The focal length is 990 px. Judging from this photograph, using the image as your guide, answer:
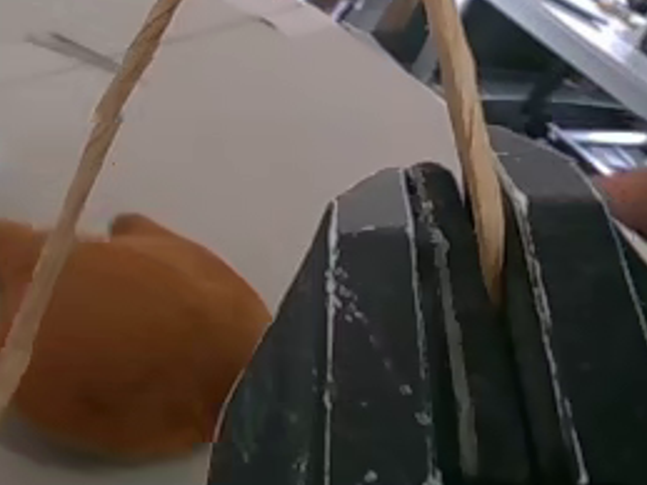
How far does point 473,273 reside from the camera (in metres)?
0.07

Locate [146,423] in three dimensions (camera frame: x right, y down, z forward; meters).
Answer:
(-0.052, 0.052, 0.298)

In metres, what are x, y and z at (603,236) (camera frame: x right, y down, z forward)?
(0.021, -0.001, 0.072)

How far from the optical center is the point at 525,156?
82mm

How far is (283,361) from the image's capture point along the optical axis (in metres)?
0.07

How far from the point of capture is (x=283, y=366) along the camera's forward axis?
0.07m

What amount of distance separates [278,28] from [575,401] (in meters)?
0.65

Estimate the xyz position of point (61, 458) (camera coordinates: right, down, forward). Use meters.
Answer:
(-0.075, 0.061, 0.292)

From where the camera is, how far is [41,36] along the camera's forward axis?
49.6 centimetres

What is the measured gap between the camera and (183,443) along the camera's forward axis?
0.31 meters

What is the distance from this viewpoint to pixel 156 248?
31.9cm

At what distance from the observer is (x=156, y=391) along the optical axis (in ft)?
0.98

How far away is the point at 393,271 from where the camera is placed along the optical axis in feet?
0.23

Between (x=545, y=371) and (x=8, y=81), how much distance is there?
41.8 cm
